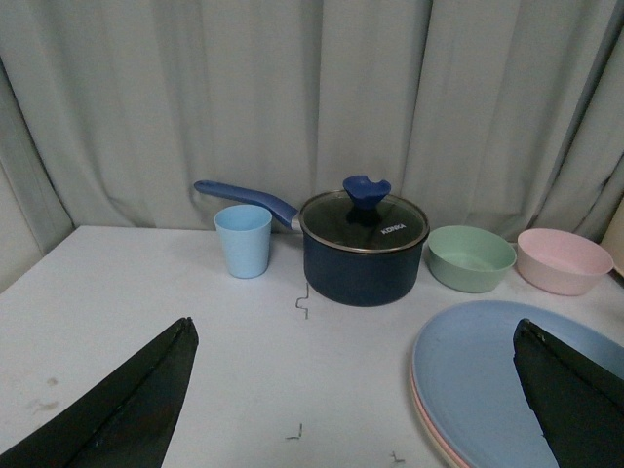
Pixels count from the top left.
How far off is the blue plate @ (466, 380) from whoever took this picture? Roughly is fine.
Roughly 393 millimetres from the viewpoint.
Before the grasp: does the green bowl @ (471, 258) fit within a 200 millimetres grip aperture? Answer yes or no.
Yes
Which one is deeper in the image, the pink bowl @ (564, 272) or the green bowl @ (471, 258)?
The green bowl.
Need to know how long the blue cup @ (254, 218) is before moving on. Roughly is fine.
It's 103 millimetres long.
will need to grip the blue cup @ (254, 218), how wide is it
Roughly is fine.
Best guess: 63 millimetres.
